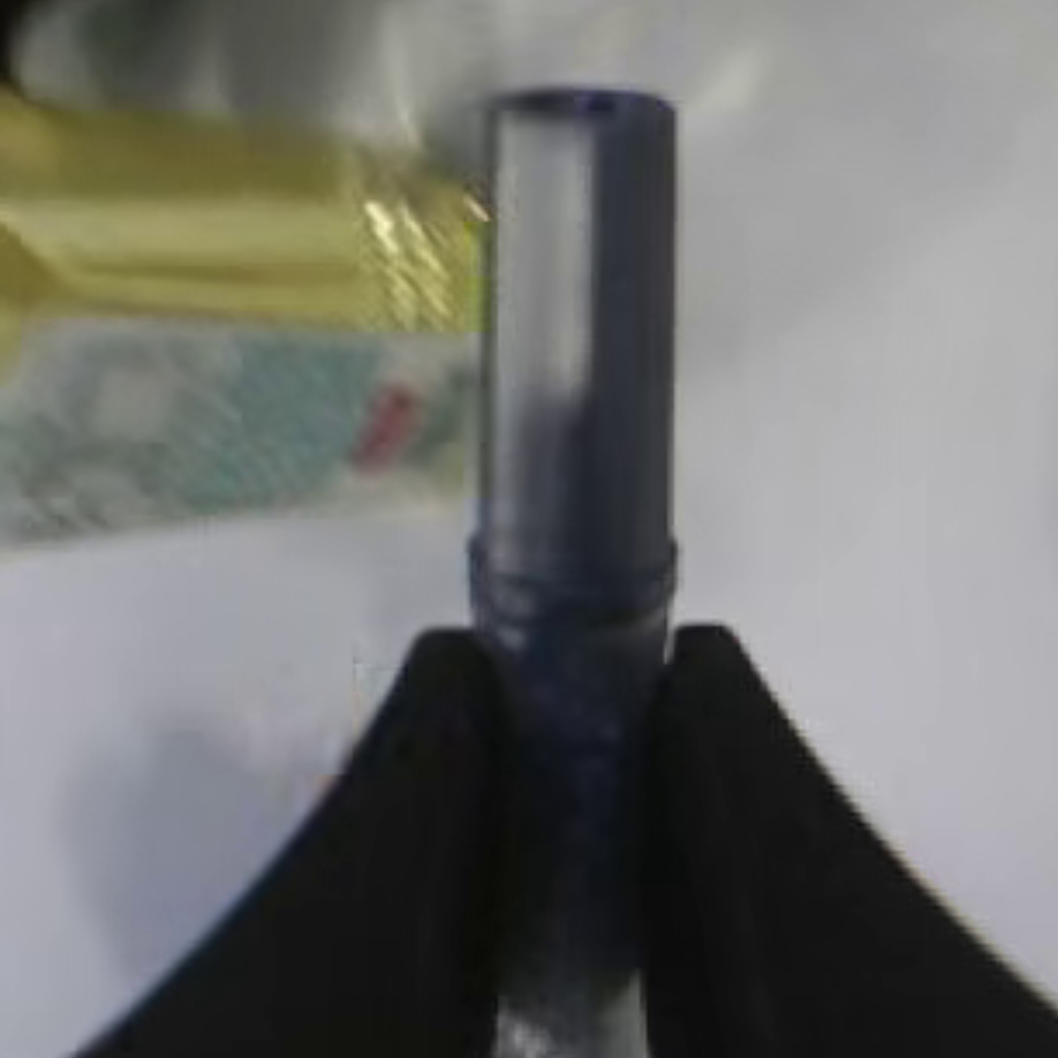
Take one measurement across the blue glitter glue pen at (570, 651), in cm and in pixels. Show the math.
Real size: about 1.1 cm
Opposite edges: (489, 651), (665, 651)
Size in the image = 665 - 489 = 176 px
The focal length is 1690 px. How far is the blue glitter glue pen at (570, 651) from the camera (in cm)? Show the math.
Depth = focal length * real size / size in the image = 1690 * 1.1 / 176 = 10.6 cm
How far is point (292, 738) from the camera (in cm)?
38.0
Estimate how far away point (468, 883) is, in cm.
9.1
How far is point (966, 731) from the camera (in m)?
0.286
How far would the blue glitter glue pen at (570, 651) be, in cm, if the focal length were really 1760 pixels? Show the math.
Depth = focal length * real size / size in the image = 1760 * 1.1 / 176 = 11.0 cm
